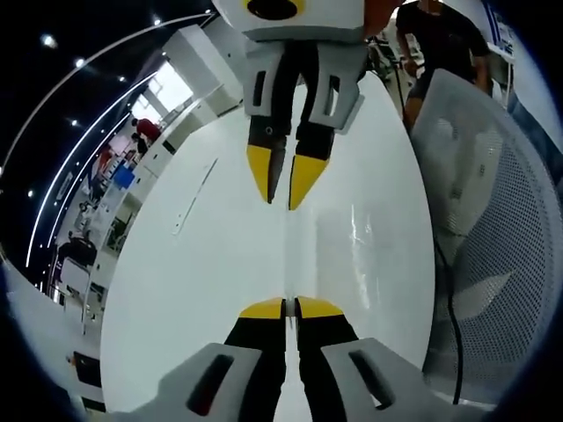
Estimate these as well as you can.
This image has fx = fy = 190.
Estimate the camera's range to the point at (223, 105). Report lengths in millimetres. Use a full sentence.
The point at (223, 105) has a depth from the camera of 3309 mm.

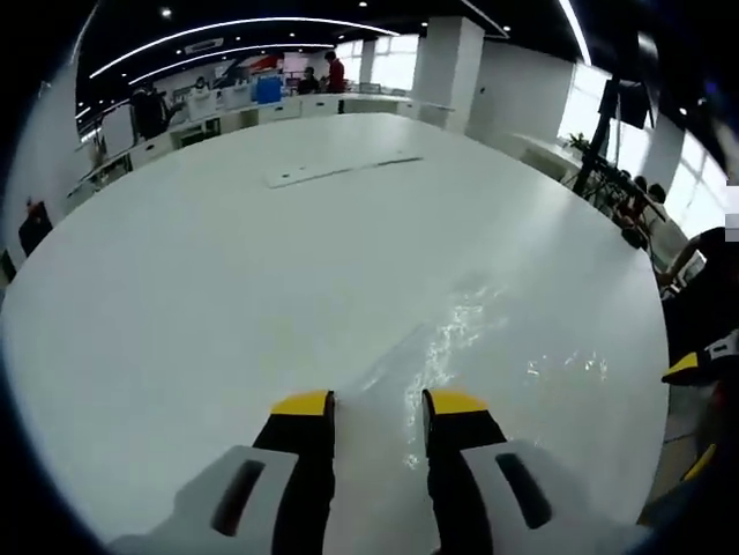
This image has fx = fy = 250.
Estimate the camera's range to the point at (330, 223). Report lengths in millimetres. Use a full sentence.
The point at (330, 223) has a depth from the camera of 247 mm.

